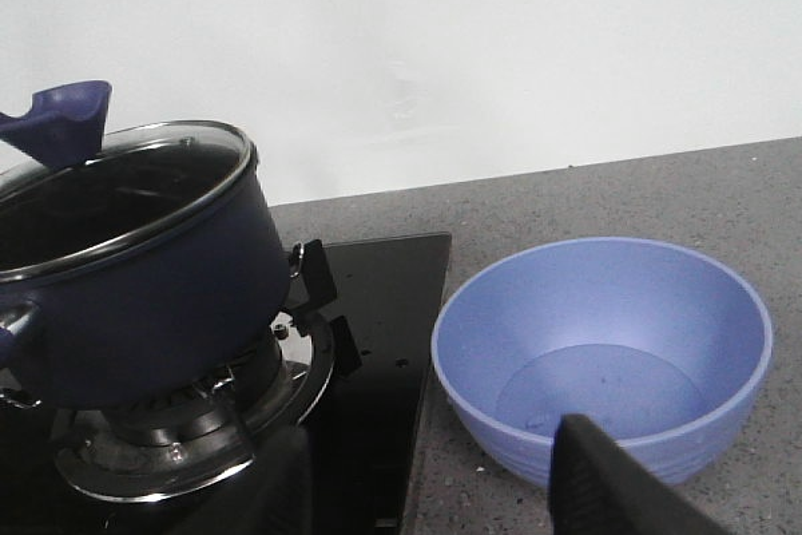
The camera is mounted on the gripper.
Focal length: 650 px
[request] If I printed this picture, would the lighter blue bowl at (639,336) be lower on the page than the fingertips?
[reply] no
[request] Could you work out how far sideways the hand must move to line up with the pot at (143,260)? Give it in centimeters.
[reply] 12.7 centimeters left
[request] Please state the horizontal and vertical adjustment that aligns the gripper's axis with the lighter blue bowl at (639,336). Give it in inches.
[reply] 4.7 inches right and 3.2 inches down
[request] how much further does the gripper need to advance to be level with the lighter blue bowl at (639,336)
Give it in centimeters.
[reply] 23.3 centimeters
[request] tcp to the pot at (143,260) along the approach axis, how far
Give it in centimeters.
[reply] 18.3 centimeters
